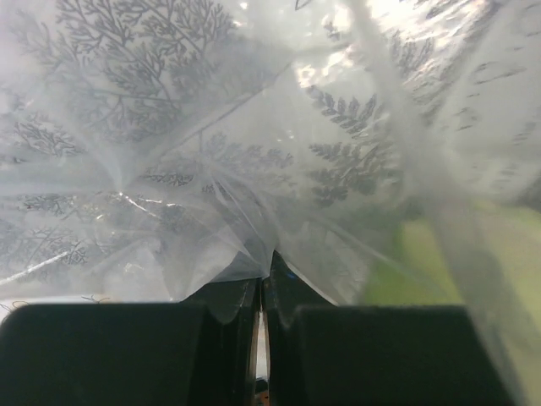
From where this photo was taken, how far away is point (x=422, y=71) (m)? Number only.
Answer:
0.100
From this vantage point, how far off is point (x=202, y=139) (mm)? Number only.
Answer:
111
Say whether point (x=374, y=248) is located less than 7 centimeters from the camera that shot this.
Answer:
No.
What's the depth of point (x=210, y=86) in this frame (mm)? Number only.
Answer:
99
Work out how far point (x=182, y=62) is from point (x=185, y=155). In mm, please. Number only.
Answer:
32
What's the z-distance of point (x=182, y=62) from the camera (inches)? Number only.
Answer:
3.7
